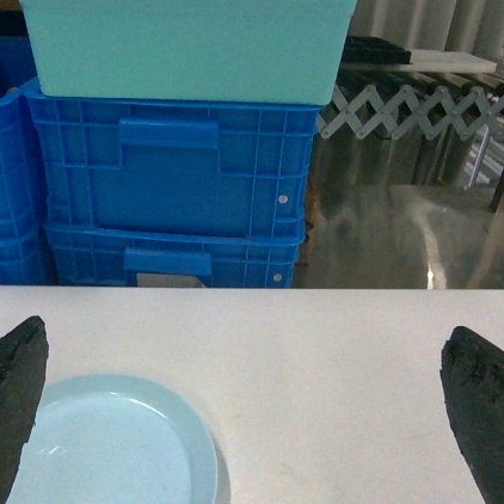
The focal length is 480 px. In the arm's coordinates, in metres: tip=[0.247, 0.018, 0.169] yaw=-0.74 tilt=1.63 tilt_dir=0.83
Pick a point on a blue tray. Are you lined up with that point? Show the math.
Blue tray: at (115, 446)
Spot straight below the gripper: below the picture
Offset right in the picture: about -0.074 m
Offset up in the picture: about 0.170 m
Picture right, in the arm's axes = (cos(yaw), sin(yaw)) = (cos(-0.74), sin(-0.74)) = (0.738, -0.674)
Picture up, in the arm's axes = (-sin(yaw), cos(yaw)) = (0.674, 0.738)
Move = offset right * picture right + offset up * picture up = -0.074 * (0.738, -0.674) + 0.170 * (0.674, 0.738) = (0.060, 0.175) m
New position = tip + move = (0.247, 0.018) + (0.060, 0.175) = (0.307, 0.193) m
Length of the move = sqrt(0.060^2 + 0.175^2) = 0.185 m
Lined up (within 0.02 m)? 0.185 >= 0.02, so no
